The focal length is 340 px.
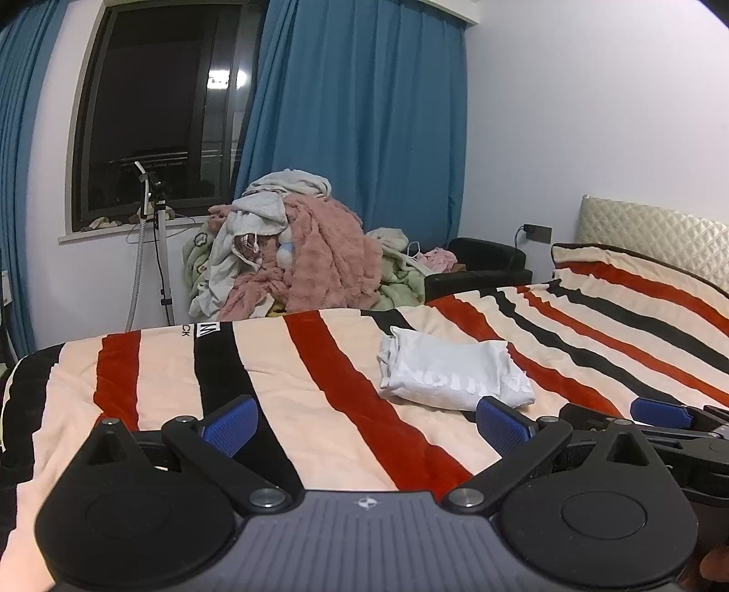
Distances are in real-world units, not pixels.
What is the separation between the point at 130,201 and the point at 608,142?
8.345 ft

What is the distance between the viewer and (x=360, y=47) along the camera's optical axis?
5.126ft

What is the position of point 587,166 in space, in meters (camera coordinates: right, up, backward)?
(1.136, 0.791, -1.358)

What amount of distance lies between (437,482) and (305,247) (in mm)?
1060

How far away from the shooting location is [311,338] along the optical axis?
73.8 cm

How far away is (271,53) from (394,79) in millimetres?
772

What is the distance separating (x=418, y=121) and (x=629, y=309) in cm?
166.6

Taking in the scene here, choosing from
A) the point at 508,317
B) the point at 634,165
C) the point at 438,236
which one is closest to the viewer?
the point at 508,317

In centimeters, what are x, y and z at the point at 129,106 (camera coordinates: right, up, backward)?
(-132.6, 118.6, -125.2)

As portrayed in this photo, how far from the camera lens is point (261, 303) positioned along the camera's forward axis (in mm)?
1325

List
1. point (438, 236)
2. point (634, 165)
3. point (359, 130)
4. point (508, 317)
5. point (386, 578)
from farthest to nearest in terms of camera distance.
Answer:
point (438, 236) → point (359, 130) → point (634, 165) → point (508, 317) → point (386, 578)

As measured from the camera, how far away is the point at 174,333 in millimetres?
657

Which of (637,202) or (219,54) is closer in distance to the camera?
(637,202)

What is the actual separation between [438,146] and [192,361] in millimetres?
2051

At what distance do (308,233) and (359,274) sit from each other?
278mm

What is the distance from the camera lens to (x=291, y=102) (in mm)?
1523

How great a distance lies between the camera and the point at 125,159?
1.364m

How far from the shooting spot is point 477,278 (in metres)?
1.496

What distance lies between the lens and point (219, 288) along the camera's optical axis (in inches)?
50.85

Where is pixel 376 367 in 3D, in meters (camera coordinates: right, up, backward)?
(0.016, -0.093, -0.663)

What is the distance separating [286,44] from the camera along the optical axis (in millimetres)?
1391

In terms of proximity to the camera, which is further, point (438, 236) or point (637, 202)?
point (438, 236)

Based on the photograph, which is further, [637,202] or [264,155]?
[264,155]
